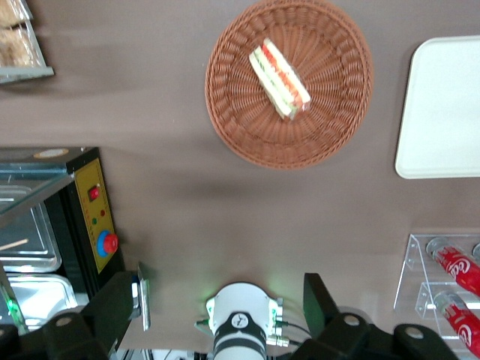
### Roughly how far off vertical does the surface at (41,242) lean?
about 86°

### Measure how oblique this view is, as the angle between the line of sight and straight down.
about 22°

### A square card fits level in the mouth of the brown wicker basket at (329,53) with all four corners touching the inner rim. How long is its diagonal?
about 0.274 m

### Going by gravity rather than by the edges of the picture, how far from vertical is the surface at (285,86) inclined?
about 48°

